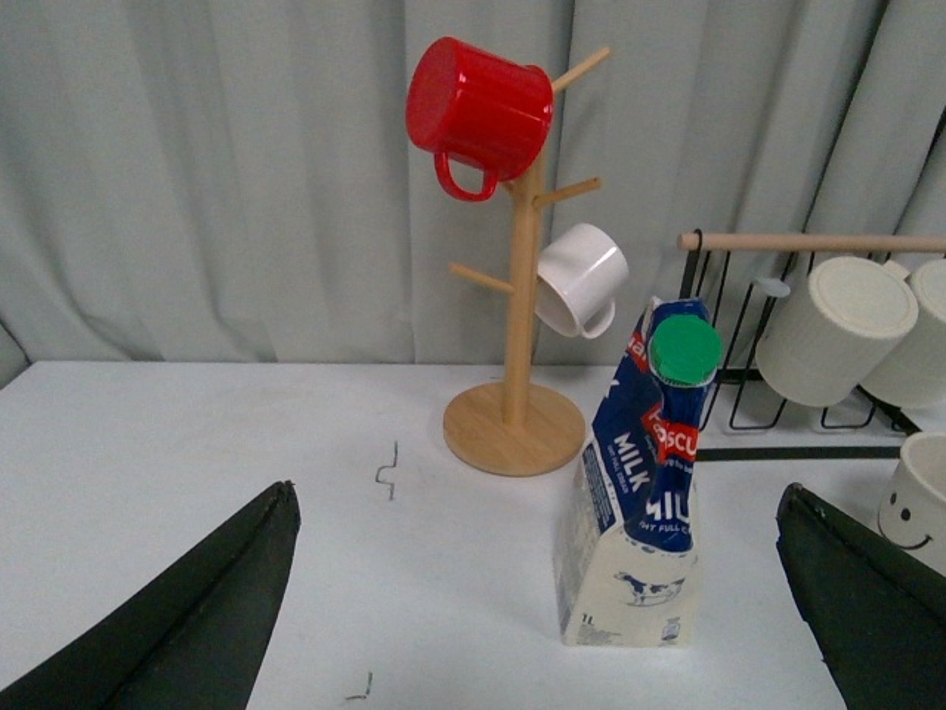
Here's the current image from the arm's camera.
How does the arm need to move the fingertips, in the gripper frame, to reach the milk at (643, 488)? 2.8 inches right; 4.7 inches down; 5.3 inches forward.
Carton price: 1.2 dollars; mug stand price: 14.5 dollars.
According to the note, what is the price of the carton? 1.2 dollars
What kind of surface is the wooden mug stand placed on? It stands on a flat white tabletop.
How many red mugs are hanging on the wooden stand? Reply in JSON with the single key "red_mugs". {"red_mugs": 1}
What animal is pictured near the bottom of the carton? A cow is pictured near the bottom of the carton.
